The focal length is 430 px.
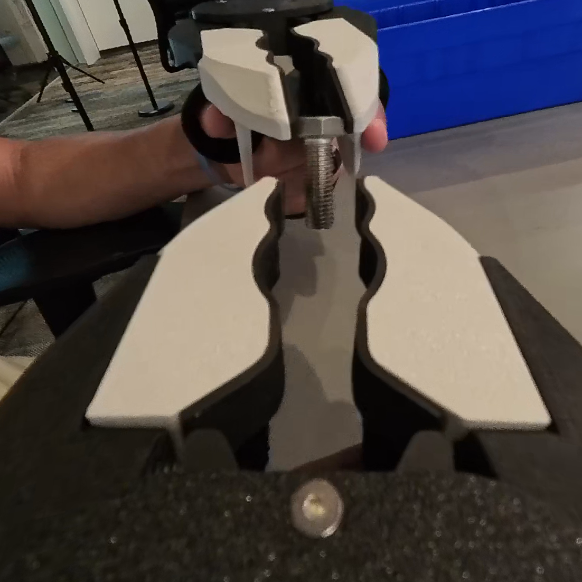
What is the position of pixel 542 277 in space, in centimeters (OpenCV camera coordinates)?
(14.1, -1.0, 22.8)

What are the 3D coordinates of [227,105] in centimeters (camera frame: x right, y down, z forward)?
(-2.1, -6.4, 13.7)

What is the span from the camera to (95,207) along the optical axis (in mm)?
394

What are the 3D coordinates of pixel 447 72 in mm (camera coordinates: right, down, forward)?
(134, -187, 323)

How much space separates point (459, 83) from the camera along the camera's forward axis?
1.088 ft

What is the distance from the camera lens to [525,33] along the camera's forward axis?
0.301 m

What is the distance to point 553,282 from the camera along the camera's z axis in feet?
0.734

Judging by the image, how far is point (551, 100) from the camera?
1.163 feet

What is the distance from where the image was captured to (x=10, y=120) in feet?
10.718

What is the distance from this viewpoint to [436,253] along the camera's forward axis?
0.092 meters

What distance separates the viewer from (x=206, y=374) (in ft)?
0.241

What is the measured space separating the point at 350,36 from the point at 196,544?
6.71 inches

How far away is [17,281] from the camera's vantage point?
0.403m
